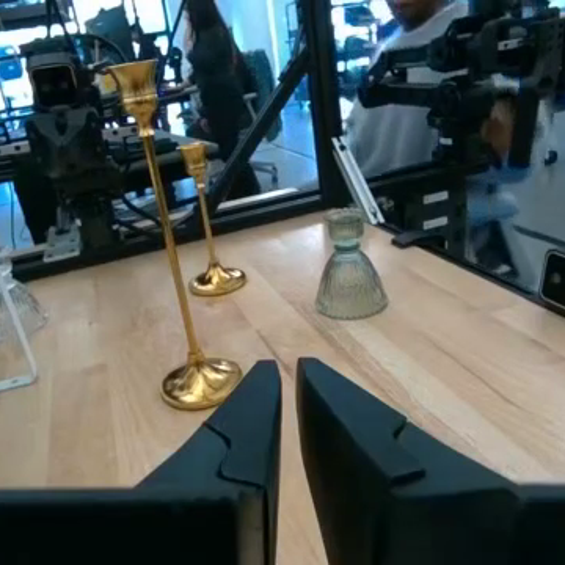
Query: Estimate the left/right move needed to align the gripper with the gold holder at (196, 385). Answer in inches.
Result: From here, 1.6 inches to the left.
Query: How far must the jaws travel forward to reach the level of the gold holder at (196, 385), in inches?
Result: Roughly 9.8 inches ahead of the tips.
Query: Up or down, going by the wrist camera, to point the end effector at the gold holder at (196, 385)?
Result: Down from the camera's view.
